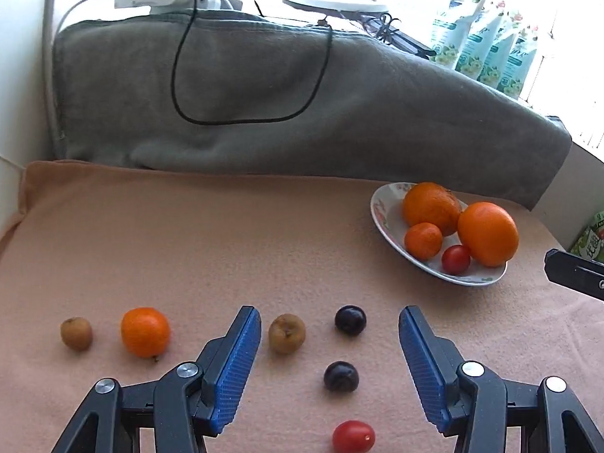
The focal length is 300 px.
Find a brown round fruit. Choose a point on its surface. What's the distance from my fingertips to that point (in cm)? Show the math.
Where the fingertips would meet: at (329, 312), depth ≈ 13.1 cm
Brown round fruit: at (288, 329), depth ≈ 19.5 cm
Ahead = object depth - fingertip depth = 19.5 - 13.1 = 6.4 cm
Right of the fingertips ≈ -2.8 cm
Down from the fingertips ≈ 2.9 cm
Straight-line distance = sqrt(ahead^2 + right^2 + down^2) = sqrt(6.4^2 + (-2.8)^2 + 2.9^2) = 7.6 cm
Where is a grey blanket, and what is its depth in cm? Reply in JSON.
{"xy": [388, 115], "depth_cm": 32.6}
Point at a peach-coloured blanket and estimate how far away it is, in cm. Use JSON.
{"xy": [100, 242], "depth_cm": 22.6}
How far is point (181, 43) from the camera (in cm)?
21.8
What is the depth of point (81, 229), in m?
0.227
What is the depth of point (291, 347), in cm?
19.2
